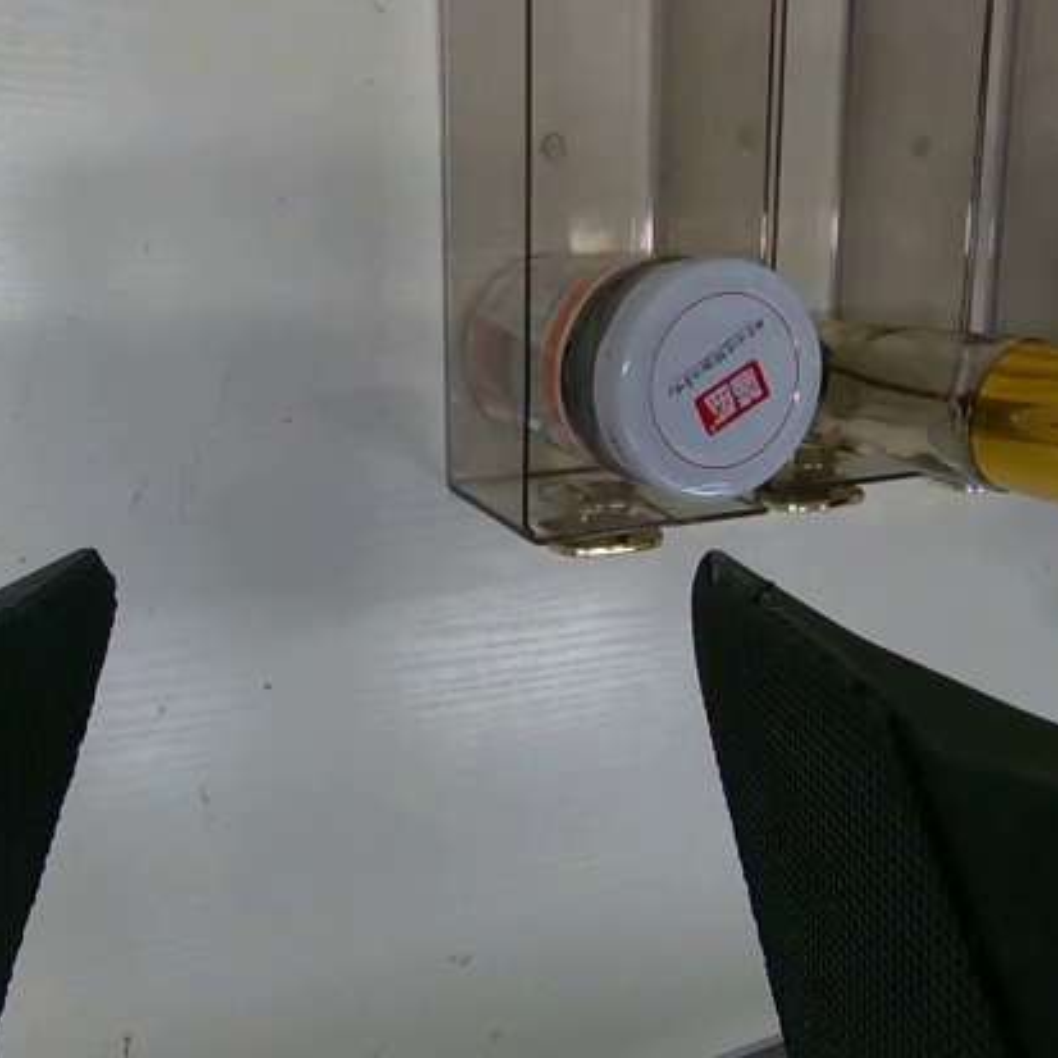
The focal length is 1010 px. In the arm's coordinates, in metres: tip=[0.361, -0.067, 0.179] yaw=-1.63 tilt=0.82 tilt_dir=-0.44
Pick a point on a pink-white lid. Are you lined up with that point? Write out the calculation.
Pink-white lid: pixel (710, 352)
Going straight down, the gripper lands at: (215, 434)
Error right in the image ~ 0.106 m
Error up in the image ~ 0.028 m
Image right, in the arm's axes = (cos(yaw), sin(yaw)) = (cos(-1.63), sin(-1.63)) = (-0.059, -0.998)
Image up, in the arm's axes = (-sin(yaw), cos(yaw)) = (0.998, -0.059)
Move = error right * image right + error up * image up = 0.106 * (-0.059, -0.998) + 0.028 * (0.998, -0.059) = (0.022, -0.107) m
New position = tip + move = (0.361, -0.067) + (0.022, -0.107) = (0.383, -0.174) m
Length of the move = sqrt(0.022**2 + (-0.107)**2) = 0.109 m
Lined up (within 0.02 m)? 0.109 >= 0.02, so no
